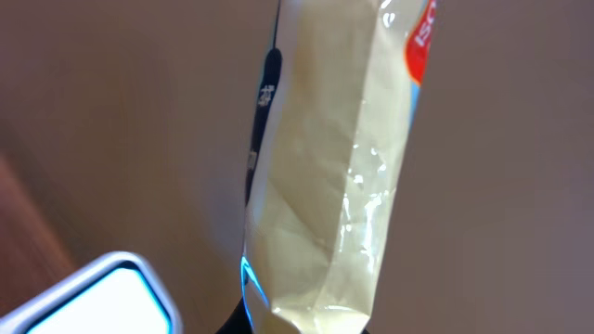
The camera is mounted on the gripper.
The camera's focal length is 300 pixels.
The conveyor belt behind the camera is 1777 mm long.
Question: Find the distance between the point @ column 93, row 297 and the camera. Measure in inches.
Answer: 7 inches

Question: I want to know how far pixel column 438, row 140 is from the camera. Measure in inches.
Answer: 11 inches

Question: How far from the camera would you say pixel column 48, row 235 is (inches)?
Answer: 10 inches

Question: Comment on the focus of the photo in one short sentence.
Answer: The image is soft, with the background and the white object at the lower left noticeably blurred.

Question: Would you say the cream snack packet @ column 335, row 159 sits under 1 inch away from the camera?
Answer: no

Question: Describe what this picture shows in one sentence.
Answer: A shiny cream-coloured packet with red and dark blue printed areas hangs in front of a plain brownish-grey background, with a blurry white object with a dark rim at the lower left.

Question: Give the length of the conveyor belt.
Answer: The conveyor belt is 1777 mm long.

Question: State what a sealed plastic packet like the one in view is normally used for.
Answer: It is normally used to hold and protect a product, such as food, until it is opened.

